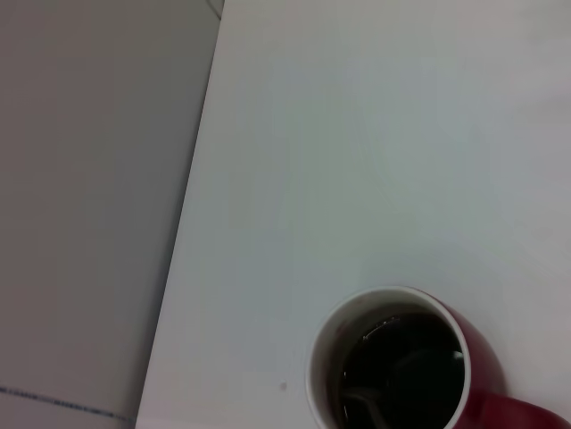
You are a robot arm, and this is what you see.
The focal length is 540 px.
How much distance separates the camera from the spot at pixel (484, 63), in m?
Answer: ~0.394 metres
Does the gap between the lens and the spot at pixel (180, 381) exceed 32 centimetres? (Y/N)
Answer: Y
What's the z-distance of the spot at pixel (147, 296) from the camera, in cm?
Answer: ~44.1 centimetres
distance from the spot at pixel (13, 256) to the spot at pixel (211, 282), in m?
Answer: ~0.148 metres
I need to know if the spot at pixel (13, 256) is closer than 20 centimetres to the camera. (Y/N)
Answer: N
